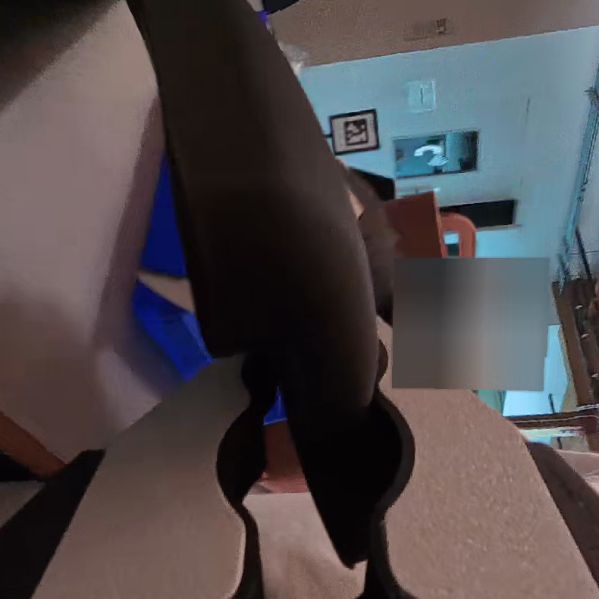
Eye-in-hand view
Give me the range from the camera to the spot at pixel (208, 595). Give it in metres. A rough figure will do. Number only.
0.07

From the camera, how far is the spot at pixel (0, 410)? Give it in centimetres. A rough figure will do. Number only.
33

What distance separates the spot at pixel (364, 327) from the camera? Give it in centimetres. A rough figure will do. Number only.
10

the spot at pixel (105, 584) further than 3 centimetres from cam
Yes

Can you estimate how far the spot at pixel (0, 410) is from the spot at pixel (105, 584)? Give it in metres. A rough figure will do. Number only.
0.29

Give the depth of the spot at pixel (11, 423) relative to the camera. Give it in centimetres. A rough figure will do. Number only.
34

